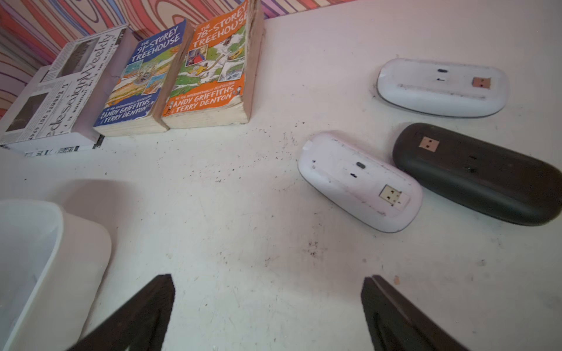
Which horizontal direction in the camera image points from the white mouse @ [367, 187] toward the book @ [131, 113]: left or right?
[A] left
[B] right
A
If someone looks at a mirrored copy of this photo, which side, left or right, should they search for the white mouse?
[A] right
[B] left
B
For someone behind the camera facing the same way, is the book on their left-hand side?
[A] no
[B] yes
B
